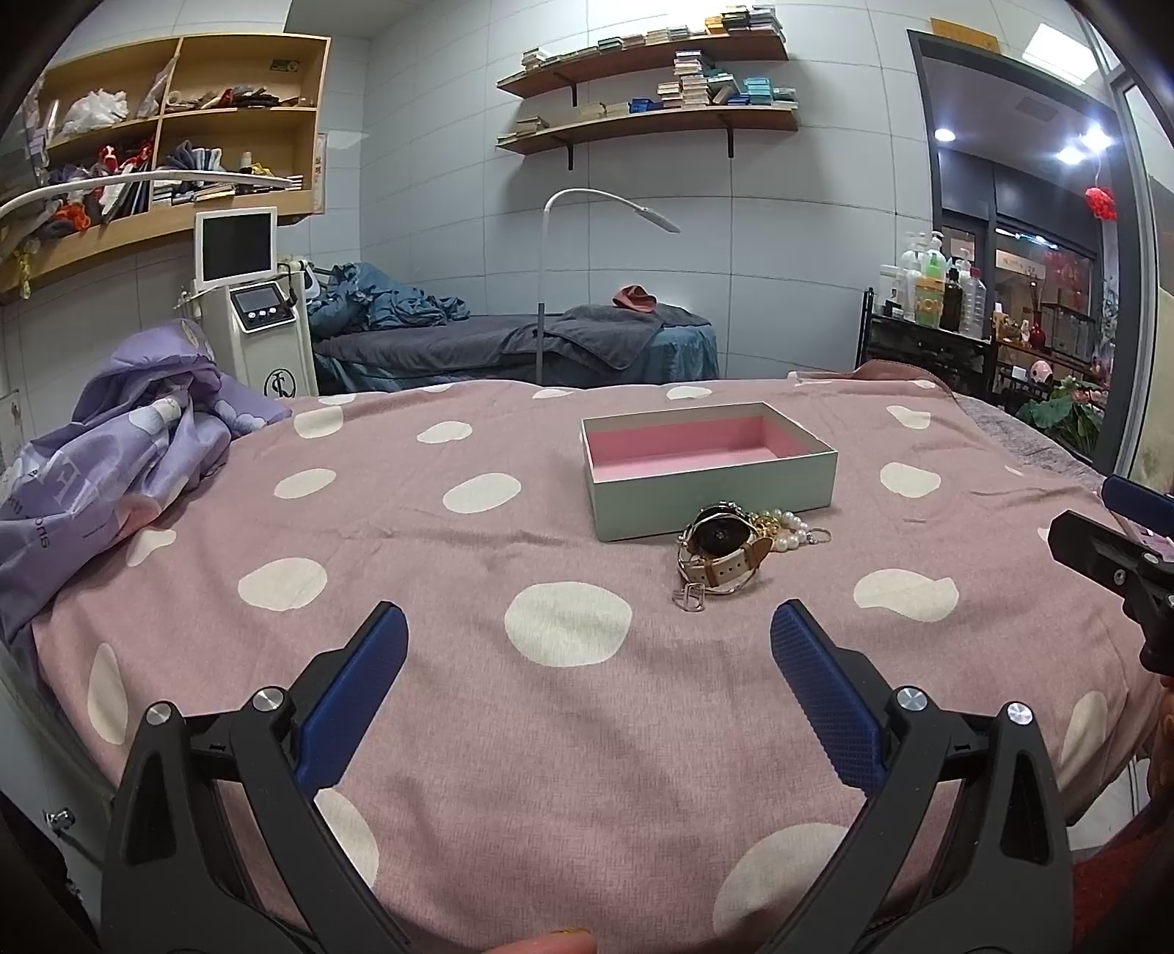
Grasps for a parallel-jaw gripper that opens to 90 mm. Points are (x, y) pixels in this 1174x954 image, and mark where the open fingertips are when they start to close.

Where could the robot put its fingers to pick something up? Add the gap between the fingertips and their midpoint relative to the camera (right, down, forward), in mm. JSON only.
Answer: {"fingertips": [[677, 530], [781, 557]], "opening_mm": 76, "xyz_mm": [95, 47, 289]}

